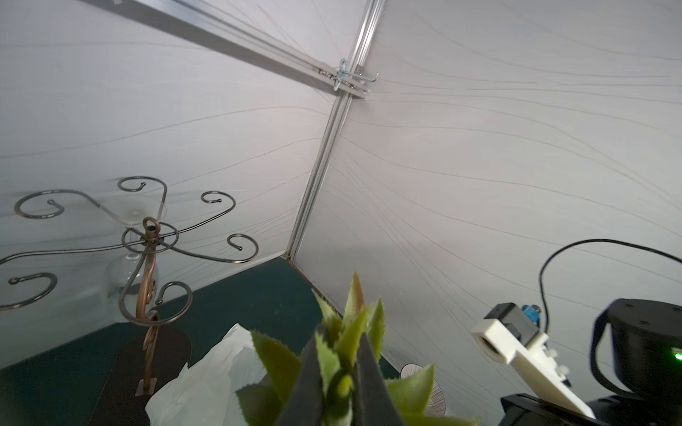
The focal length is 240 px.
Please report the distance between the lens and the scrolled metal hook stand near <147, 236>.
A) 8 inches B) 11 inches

B

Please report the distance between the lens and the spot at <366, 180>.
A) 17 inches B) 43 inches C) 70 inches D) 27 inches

D

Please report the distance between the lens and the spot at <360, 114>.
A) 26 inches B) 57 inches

A

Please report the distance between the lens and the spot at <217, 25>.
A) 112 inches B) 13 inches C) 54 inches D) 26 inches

B

